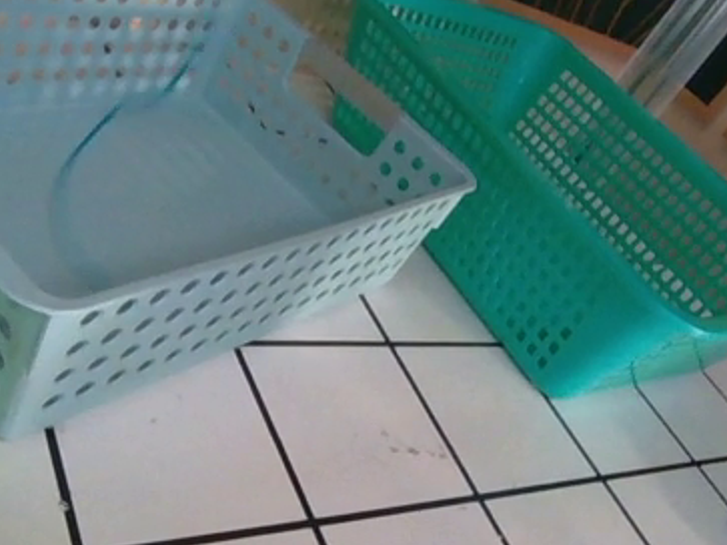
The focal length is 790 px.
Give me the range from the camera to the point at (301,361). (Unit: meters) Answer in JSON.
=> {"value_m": 0.396}
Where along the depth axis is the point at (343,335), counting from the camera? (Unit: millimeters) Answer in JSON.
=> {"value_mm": 429}
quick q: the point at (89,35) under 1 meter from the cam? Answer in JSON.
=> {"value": true}
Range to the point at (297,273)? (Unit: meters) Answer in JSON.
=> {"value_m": 0.354}
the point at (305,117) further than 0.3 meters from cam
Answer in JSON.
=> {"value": true}
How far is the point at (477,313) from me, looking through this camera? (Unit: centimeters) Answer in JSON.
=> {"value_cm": 51.3}
